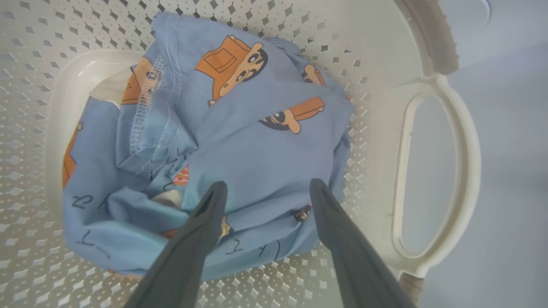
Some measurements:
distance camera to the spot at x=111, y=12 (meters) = 0.132
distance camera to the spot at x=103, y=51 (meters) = 0.159
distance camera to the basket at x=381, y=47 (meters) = 0.108
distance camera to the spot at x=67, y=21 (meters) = 0.132
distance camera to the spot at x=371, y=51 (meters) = 0.113
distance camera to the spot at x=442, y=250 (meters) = 0.086
